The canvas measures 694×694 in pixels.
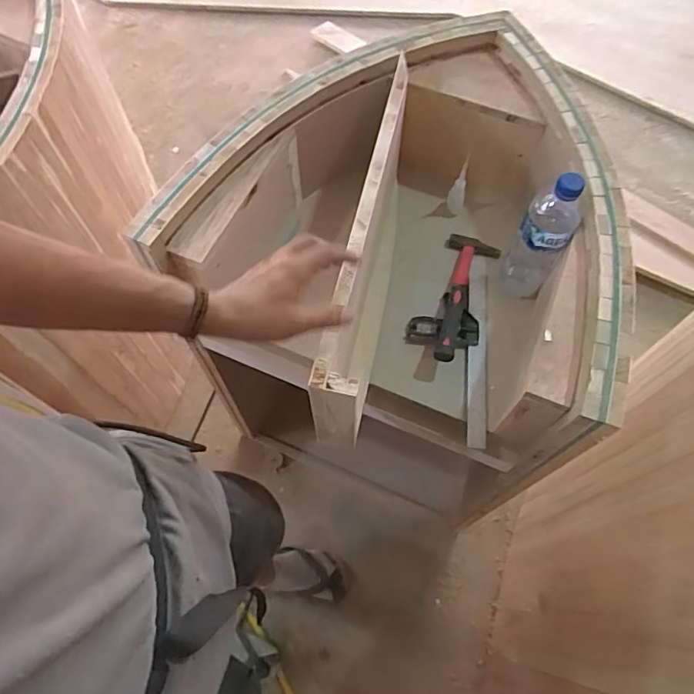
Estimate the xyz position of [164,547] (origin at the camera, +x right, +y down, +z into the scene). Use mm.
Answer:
(-134, 147, 394)

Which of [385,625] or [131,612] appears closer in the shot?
[131,612]

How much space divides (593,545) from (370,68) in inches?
32.17

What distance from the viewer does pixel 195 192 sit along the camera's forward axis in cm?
70.1

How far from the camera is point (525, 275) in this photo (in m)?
0.836

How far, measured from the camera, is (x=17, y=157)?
0.733 metres

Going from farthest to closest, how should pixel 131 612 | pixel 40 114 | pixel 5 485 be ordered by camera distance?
1. pixel 40 114
2. pixel 131 612
3. pixel 5 485

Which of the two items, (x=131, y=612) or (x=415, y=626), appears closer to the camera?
(x=131, y=612)

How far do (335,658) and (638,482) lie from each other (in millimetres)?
872

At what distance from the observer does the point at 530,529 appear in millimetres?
1342

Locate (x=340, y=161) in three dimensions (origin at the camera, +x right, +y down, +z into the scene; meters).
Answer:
(-0.011, -0.324, 0.939)

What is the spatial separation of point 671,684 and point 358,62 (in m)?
0.851

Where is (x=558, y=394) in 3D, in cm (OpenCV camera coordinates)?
(23.5, 5.3, 59.5)

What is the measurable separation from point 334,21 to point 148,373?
1.866m

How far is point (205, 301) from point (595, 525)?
0.743 meters

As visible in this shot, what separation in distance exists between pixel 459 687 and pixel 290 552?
493 millimetres

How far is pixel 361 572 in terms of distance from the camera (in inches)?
54.04

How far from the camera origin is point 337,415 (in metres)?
0.614

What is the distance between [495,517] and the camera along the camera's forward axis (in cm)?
142.9

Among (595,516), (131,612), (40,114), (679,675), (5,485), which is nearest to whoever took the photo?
(5,485)

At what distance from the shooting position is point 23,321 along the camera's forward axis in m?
0.399

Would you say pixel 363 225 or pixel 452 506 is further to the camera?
pixel 452 506

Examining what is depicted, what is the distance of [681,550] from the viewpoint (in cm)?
58.7
